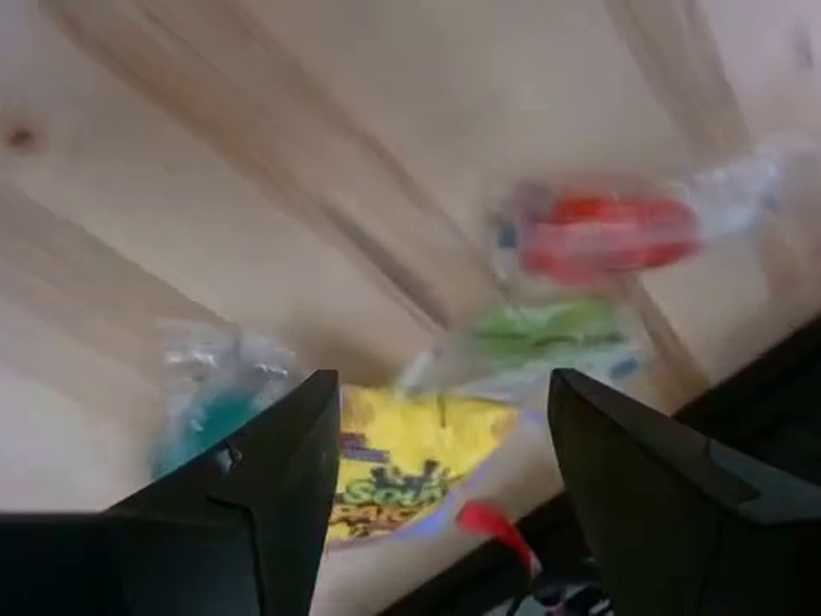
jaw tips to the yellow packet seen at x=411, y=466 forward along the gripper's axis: 36 mm
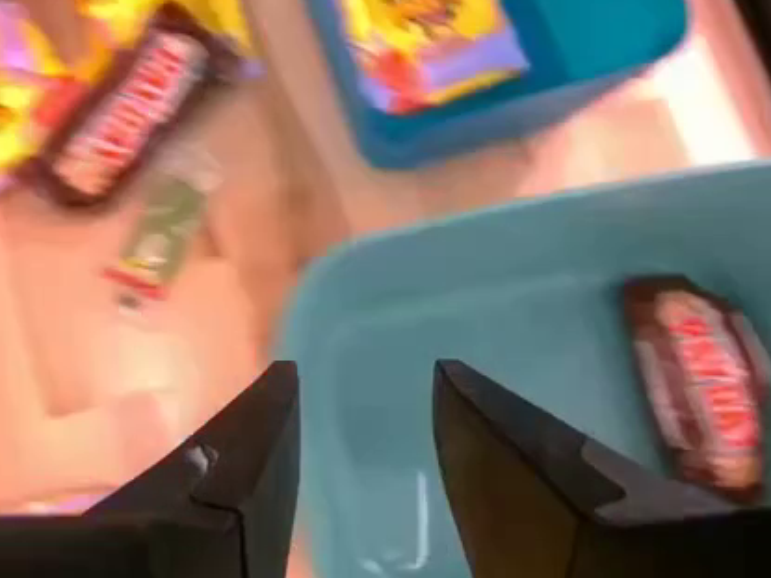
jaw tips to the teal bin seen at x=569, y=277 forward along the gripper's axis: 150 mm
